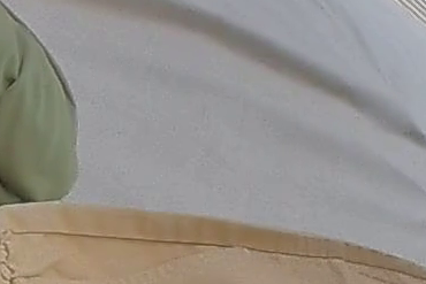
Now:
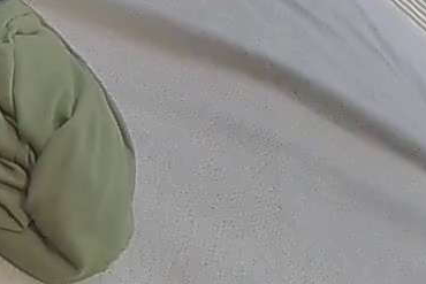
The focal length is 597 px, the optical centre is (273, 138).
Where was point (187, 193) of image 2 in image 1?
[125, 137]
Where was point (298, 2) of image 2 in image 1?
out of view
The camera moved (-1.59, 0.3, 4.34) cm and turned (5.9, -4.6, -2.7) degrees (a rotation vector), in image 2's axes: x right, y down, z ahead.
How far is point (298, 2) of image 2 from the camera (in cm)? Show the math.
Match in image 1: out of view, so can't triangulate
Depth by eye ≈ 65.5 cm
